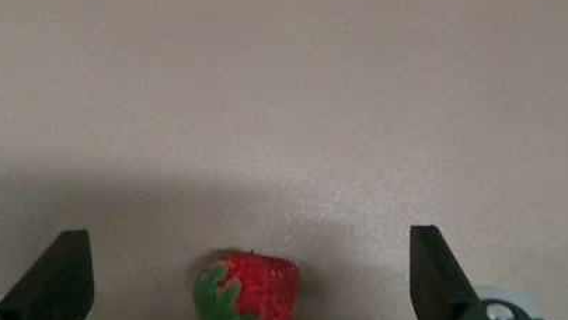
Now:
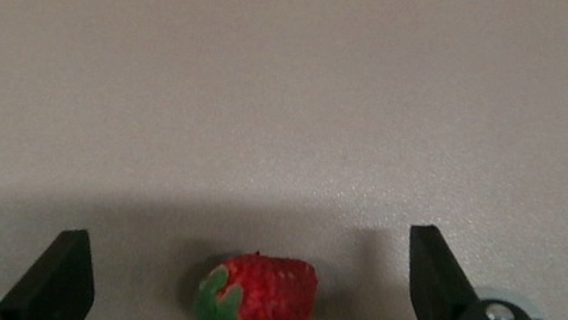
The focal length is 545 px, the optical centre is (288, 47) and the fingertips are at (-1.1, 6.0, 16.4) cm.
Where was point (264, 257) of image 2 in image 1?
[258, 256]
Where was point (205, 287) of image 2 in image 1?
[206, 278]
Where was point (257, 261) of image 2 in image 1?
[252, 259]
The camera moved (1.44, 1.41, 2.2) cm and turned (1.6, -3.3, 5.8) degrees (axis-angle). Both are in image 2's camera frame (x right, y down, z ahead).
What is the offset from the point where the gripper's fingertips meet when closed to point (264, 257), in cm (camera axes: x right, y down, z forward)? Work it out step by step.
In image 1: (258, 256)
Lens distortion: small
Corrected for the turn = (258, 256) rotated by (-1.6, 3.3, -5.8) degrees = (311, 274)
Parallax in x = 311 - 264 = 47 px
Pixels from centre = 311 - 288 = 23 px
Depth = (focal length × move right - pixels from centre × move ahead) / parallax = (545 × 1.44 - 23 × 2.2) / 47 = (784.8 - 50.6) / 47 = 734.2 / 47 = 15.6 cm
Right of the camera = (x - centre x) × depth / focal length = (264 - 288) × 15.6 / 545 = -0.7 cm
Down from the camera = (y - centre y) × depth / focal length = (257 - 47) × 15.6 / 545 = 6.0 cm
Offset = (right, down, depth) - fingertips = (-0.7, 6.0, 15.6) - (-1.1, 6.0, 16.4) = (0.4, 0.0, -0.8) cm
If I closed now, would that point be between the fingertips? yes
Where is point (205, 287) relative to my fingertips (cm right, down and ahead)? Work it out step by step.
In image 1: (206, 278)
Lens distortion: small
Corrected for the turn = (206, 278) rotated by (-1.6, 3.3, -5.8) degrees = (262, 300)
Parallax in x = 262 - 205 = 57 px
Pixels from centre = 262 - 288 = -26 px
Depth = (focal length × move right - pixels from centre × move ahead) / parallax = (545 × 1.44 - (-26) × 2.2) / 57 = (784.8 - (-57.2)) / 57 = 842 / 57 = 14.8 cm
Right of the camera = (x - centre x) × depth / focal length = (205 - 288) × 14.8 / 545 = -2.3 cm
Down from the camera = (y - centre y) × depth / focal length = (287 - 47) × 14.8 / 545 = 6.5 cm
Offset = (right, down, depth) - fingertips = (-2.3, 6.5, 14.8) - (-1.1, 6.0, 16.4) = (-1.2, 0.5, -1.6) cm
If I closed now, would that point be between the fingertips? yes
